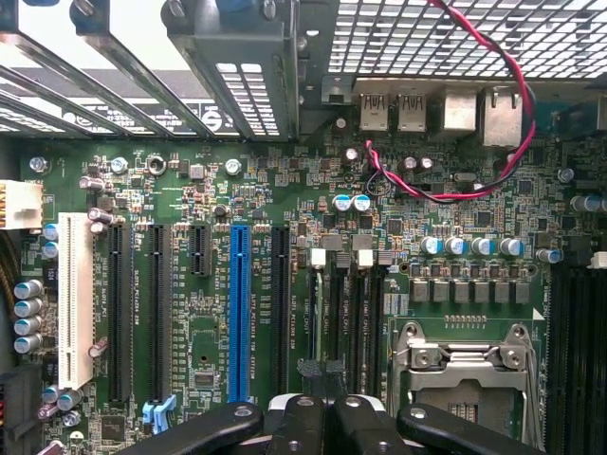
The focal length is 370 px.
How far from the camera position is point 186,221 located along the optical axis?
0.628ft

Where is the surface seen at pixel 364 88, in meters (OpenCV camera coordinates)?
(0.028, -0.064, 0.166)

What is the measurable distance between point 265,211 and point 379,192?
0.195 ft

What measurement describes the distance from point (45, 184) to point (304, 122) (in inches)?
5.39

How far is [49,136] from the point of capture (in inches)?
7.23

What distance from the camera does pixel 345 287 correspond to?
19.0 centimetres

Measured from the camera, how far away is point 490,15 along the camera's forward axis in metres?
0.106

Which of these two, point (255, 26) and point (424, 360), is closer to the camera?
point (255, 26)

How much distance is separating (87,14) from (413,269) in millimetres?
166

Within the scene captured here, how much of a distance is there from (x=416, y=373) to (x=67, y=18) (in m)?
0.192

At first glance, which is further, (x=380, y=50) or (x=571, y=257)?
(x=571, y=257)

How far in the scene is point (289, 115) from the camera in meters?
0.144

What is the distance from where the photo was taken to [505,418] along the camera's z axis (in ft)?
0.629

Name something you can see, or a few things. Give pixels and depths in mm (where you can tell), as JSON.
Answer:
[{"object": "processor socket", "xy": [466, 374], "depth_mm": 186}, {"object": "red-black wire", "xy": [519, 79]}]

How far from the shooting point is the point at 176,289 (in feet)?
0.632

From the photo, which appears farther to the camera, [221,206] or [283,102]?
[221,206]

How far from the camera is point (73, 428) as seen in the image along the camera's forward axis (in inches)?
7.64

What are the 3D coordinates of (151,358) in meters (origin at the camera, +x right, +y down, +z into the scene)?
(-0.077, 0.065, 0.189)
